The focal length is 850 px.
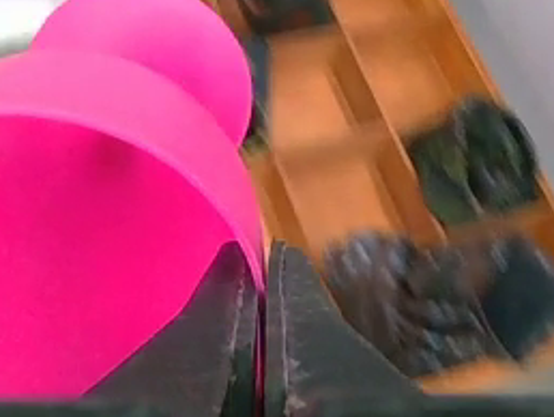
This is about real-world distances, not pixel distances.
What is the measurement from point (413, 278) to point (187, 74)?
10.34 inches

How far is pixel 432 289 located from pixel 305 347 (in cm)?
40.5

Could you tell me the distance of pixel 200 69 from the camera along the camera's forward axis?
0.864 ft

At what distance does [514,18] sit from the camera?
25.19 inches

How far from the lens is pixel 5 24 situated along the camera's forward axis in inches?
24.58

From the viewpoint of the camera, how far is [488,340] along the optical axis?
487 millimetres

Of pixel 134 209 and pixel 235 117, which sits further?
pixel 235 117

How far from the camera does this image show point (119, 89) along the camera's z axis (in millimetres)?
133

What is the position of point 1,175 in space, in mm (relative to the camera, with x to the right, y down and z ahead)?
(-56, -7, 170)

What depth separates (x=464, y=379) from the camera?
0.490 m

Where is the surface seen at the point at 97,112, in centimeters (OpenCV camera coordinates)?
(-2.5, -1.4, 11.8)

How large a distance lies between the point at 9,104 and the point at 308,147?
1.469 ft

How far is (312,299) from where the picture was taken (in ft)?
0.372

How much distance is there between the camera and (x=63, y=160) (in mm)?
178

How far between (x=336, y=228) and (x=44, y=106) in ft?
1.534

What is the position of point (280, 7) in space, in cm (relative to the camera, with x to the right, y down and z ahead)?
(0.2, -13.5, 56.1)

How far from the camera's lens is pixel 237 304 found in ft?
0.365

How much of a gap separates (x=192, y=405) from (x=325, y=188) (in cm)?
51.2
